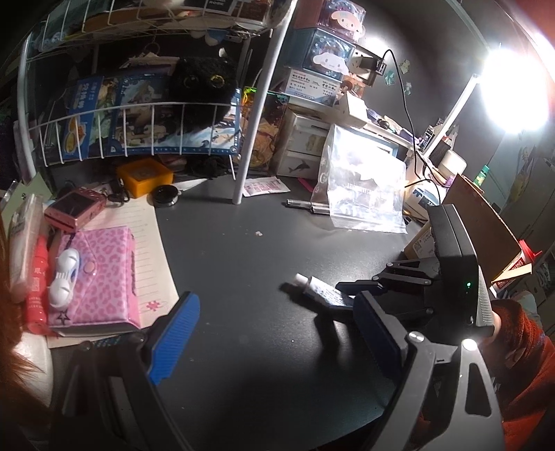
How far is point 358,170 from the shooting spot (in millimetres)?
348

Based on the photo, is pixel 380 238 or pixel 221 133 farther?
pixel 380 238

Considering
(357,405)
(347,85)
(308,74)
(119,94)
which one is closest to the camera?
(357,405)

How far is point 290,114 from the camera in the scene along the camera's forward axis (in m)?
0.328

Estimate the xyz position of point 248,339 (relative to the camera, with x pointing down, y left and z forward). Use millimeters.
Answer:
(99, 26, 183)

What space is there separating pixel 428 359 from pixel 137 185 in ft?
1.077

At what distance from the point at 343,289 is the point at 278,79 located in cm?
34.8

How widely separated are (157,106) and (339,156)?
0.283 metres

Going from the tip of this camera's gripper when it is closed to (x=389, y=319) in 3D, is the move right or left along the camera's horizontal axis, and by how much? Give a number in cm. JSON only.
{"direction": "right", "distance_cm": 5.3}

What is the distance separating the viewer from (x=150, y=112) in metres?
0.195

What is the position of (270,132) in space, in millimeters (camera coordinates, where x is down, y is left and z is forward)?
(-175, 10, 335)

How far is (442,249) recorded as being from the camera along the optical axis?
0.111 meters

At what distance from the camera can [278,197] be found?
1.154 ft

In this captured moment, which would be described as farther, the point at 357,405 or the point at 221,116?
the point at 221,116

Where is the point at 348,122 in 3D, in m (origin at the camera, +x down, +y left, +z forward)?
(-0.190, -0.121, 0.309)

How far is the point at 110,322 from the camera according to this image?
12.2cm

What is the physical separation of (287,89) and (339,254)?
28.1 centimetres

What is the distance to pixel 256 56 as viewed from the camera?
26.7cm

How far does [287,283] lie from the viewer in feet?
0.789

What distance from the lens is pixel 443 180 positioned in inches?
20.71

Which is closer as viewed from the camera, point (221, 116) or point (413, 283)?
point (413, 283)

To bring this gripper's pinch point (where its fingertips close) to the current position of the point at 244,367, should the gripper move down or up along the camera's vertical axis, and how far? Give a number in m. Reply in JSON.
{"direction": "down", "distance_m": 0.085}

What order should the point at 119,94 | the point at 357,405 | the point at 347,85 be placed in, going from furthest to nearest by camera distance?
the point at 347,85 → the point at 119,94 → the point at 357,405

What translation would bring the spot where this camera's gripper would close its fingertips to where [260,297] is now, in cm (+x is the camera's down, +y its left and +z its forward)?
(3.2, 1.7, 8.8)

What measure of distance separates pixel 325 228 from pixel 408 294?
0.563 ft

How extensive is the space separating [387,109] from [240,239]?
1.891ft

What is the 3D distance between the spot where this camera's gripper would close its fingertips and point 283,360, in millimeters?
96
